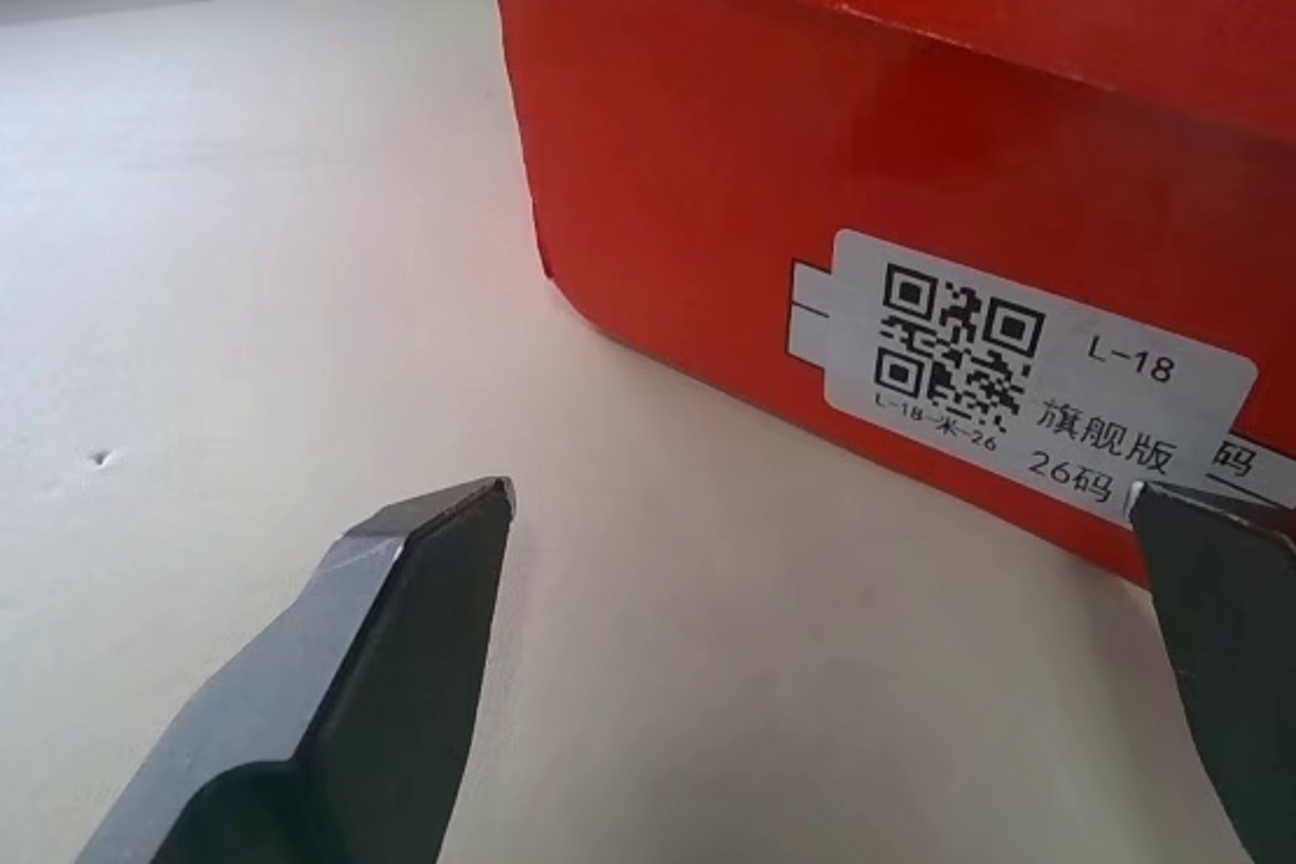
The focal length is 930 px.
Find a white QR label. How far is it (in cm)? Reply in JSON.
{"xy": [1028, 372], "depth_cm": 10.8}
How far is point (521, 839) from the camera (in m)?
0.10
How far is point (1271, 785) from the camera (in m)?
0.07
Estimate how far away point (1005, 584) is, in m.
0.12
